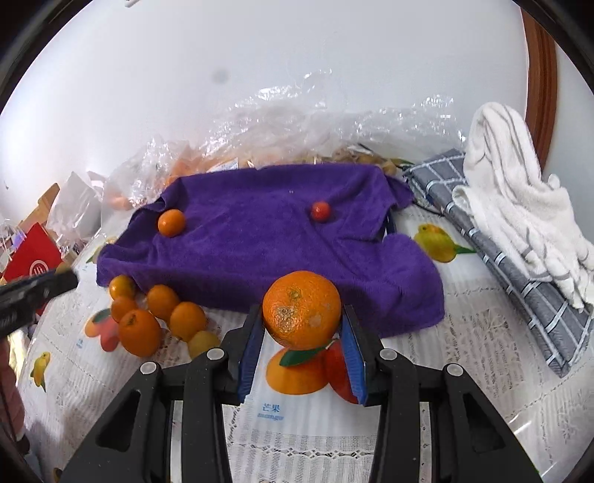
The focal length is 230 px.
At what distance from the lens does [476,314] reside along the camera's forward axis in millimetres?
148

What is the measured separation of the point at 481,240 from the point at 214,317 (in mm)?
264

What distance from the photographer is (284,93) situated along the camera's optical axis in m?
0.29

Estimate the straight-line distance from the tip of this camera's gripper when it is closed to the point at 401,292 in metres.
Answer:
0.07

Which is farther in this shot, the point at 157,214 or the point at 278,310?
the point at 157,214

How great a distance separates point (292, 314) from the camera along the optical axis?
0.10m

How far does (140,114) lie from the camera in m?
0.35

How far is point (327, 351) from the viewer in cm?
15.2

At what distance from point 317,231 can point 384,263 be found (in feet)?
0.28

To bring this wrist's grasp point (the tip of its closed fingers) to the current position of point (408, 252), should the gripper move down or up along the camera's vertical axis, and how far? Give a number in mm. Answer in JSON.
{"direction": "up", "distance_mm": 36}

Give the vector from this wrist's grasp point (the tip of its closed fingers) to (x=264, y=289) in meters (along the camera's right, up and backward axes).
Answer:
(-0.028, 0.010, -0.032)

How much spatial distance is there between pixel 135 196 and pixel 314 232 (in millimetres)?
362

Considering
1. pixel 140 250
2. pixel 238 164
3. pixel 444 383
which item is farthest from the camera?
pixel 238 164

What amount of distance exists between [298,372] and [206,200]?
289 millimetres

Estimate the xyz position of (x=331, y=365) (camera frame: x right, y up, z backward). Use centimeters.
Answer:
(2.0, -7.8, -14.4)

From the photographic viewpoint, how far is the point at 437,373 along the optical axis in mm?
67

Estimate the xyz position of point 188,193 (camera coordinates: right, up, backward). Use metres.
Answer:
(-0.188, 0.097, -0.340)

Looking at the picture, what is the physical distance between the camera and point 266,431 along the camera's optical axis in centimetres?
11.3

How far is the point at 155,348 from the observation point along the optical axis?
5.95 inches

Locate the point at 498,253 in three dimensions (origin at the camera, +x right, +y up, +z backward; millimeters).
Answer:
(188, -1, -159)

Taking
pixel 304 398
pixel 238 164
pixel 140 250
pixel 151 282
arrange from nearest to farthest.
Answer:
pixel 304 398 < pixel 151 282 < pixel 140 250 < pixel 238 164

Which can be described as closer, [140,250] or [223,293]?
[223,293]

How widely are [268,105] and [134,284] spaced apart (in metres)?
0.33

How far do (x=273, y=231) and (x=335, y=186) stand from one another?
107 millimetres

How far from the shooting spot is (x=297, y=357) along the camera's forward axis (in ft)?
0.50

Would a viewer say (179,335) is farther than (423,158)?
No

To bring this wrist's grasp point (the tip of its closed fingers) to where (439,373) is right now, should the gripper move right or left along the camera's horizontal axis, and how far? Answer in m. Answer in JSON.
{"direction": "right", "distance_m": 0.052}
